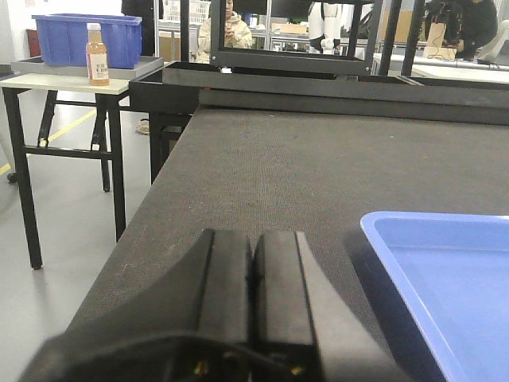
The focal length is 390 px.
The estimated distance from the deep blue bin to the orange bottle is 0.6 ft.
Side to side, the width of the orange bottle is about 0.2 ft.
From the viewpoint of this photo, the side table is 4.1 ft away.
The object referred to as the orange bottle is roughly 0.6 ft long.
